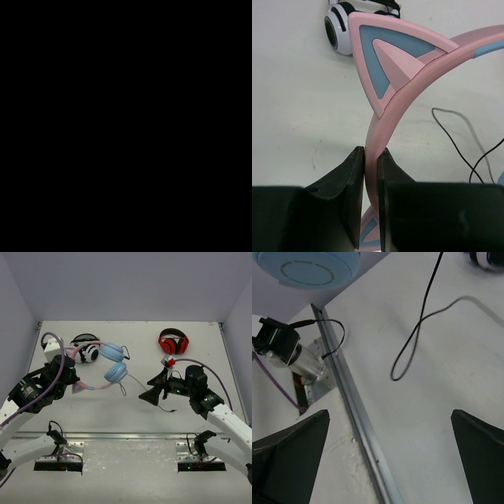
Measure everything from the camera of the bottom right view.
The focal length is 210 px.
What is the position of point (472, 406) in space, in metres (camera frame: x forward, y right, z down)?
(0.324, 0.153, 0.046)

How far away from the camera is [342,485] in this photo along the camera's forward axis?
1.226 ft

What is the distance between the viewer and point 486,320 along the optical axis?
0.376 m

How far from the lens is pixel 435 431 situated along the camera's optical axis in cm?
33.6

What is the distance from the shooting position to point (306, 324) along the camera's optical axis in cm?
48.7

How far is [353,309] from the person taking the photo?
1.981 feet

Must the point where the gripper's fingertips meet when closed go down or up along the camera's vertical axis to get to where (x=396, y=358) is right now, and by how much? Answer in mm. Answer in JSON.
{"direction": "up", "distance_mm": 67}

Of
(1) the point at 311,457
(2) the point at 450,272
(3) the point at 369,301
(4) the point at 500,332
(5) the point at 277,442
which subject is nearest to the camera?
(5) the point at 277,442

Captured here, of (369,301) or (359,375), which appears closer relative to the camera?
(359,375)

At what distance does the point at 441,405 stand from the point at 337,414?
0.225 metres

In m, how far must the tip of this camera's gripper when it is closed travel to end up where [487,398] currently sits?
0.237

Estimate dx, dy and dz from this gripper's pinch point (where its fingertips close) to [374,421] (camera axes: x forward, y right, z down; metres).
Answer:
(0.257, -0.015, 0.061)

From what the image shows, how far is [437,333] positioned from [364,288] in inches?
12.28

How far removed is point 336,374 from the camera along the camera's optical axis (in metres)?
0.516

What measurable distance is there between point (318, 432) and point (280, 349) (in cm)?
35.6

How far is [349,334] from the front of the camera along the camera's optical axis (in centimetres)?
56.3

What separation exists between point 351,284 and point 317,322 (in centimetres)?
16.7

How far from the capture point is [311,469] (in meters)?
0.118

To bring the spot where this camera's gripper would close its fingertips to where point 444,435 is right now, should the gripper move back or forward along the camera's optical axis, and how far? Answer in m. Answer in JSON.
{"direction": "forward", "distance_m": 0.179}

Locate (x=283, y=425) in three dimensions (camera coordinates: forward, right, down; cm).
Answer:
(52.8, -23.5, 11.9)

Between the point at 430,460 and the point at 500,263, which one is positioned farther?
the point at 500,263

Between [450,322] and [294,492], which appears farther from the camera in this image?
[450,322]

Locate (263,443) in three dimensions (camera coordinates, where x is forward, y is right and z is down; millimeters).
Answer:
(89, -48, 27)

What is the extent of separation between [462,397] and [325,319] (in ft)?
1.597

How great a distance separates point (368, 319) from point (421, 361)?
0.709ft

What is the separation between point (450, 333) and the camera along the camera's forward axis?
405mm

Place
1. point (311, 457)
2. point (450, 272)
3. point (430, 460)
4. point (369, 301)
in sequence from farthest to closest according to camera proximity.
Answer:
point (369, 301), point (450, 272), point (430, 460), point (311, 457)
